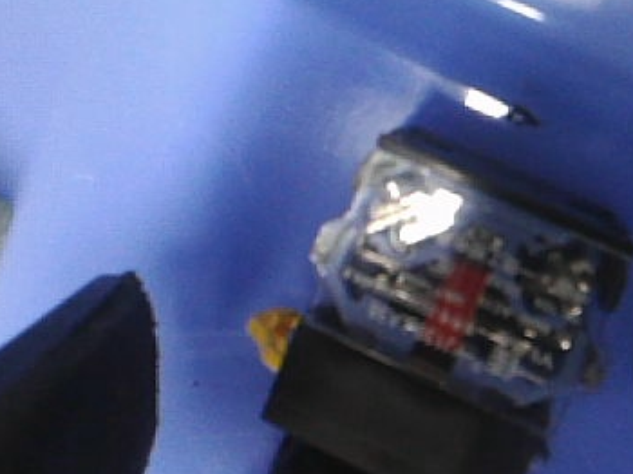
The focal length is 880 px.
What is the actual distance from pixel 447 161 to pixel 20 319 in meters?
0.09

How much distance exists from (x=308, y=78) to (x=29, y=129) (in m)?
0.05

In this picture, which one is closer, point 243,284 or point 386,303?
point 386,303

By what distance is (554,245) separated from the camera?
103 millimetres

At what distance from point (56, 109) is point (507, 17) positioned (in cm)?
7.8

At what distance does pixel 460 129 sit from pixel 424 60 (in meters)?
0.01

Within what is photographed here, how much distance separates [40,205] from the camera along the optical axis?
15.1 centimetres

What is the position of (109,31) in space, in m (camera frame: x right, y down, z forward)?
(-0.033, -0.033, 0.142)

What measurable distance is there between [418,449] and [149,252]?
5.9 centimetres

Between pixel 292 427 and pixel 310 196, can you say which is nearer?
pixel 292 427

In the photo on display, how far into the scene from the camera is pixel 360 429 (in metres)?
0.11

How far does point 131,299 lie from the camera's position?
114mm

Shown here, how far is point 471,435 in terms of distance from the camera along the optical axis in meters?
0.11

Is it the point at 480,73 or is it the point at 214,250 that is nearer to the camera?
the point at 480,73

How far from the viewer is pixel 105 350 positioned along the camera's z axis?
105 mm

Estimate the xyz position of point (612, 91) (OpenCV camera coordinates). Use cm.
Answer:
(3.8, -1.9, 11.2)

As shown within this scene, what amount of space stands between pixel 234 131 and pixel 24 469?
0.07 metres

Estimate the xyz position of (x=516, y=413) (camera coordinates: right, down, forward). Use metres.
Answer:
(0.024, 0.021, 0.107)

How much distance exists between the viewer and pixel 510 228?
103mm

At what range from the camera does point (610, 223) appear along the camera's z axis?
0.11 m

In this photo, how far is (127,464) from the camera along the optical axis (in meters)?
0.12
